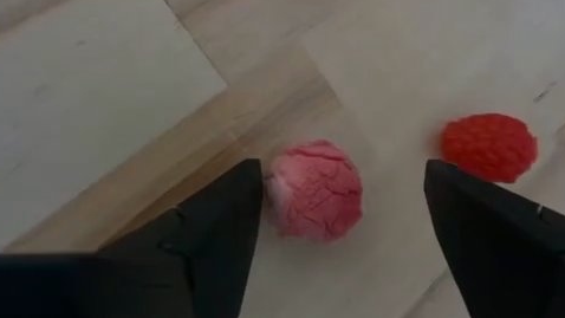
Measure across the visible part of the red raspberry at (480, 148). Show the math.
Actual size ≈ 2.9 cm
Opposite edges: (441, 148), (537, 148)
Size in pixels = 537 - 441 = 96 px
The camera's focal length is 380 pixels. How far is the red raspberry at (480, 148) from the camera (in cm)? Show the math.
Depth = focal length · actual size / size in pixels = 380 · 2.9 / 96 = 11.5 cm
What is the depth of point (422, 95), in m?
0.13
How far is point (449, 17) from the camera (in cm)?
13.8
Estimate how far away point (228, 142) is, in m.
0.11
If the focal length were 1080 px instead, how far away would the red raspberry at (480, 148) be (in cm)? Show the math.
Depth = focal length · actual size / size in pixels = 1080 · 2.9 / 96 = 32.6 cm
